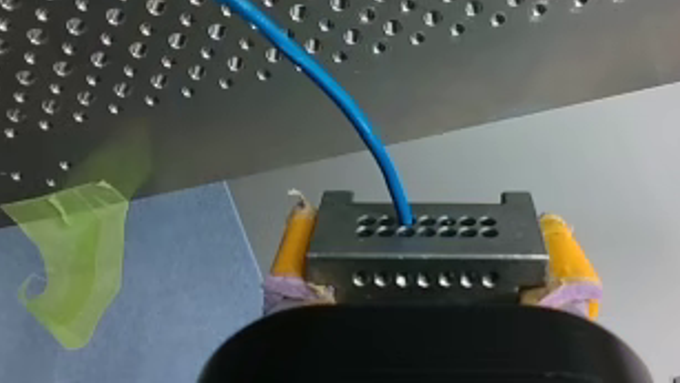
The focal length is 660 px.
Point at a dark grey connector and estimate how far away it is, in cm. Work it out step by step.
Pixel: (424, 271)
Edges: (308, 246), (545, 246)
Apparent size = 545 - 308 = 237 px
Real size: about 4.0 cm
Depth = focal length * real size / apparent size = 660 * 4.0 / 237 = 11.1 cm
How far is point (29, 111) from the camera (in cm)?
34.3
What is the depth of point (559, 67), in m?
0.35
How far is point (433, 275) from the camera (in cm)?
11.2
